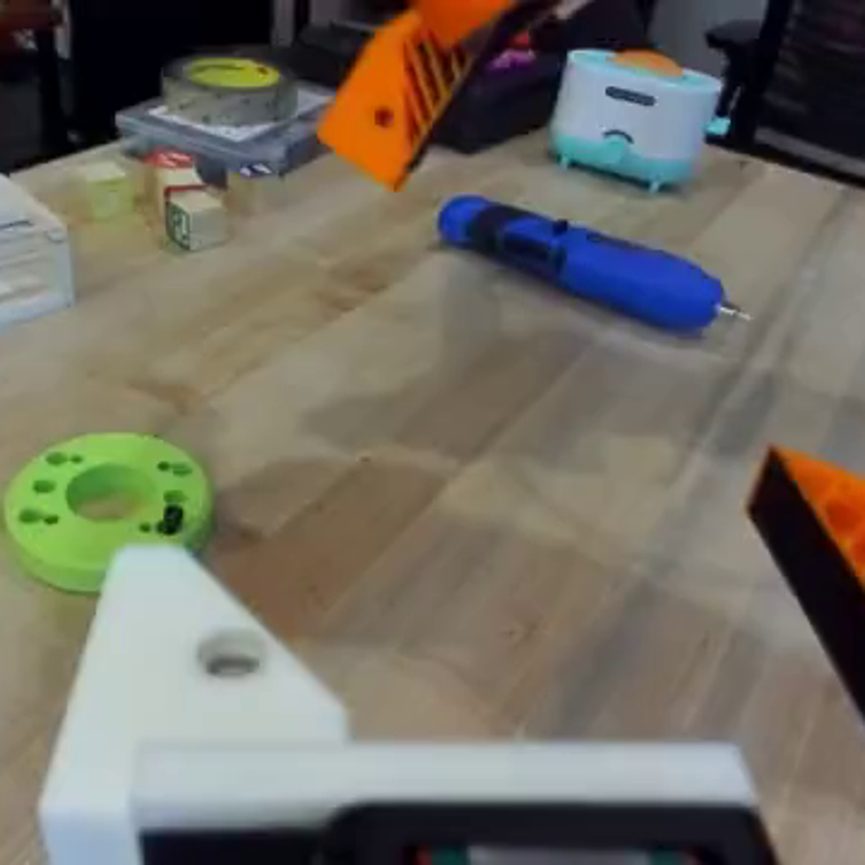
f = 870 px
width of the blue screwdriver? Approx. 0.041 metres.
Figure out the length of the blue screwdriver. Approx. 0.227 metres.
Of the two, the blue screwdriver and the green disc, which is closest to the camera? The green disc.
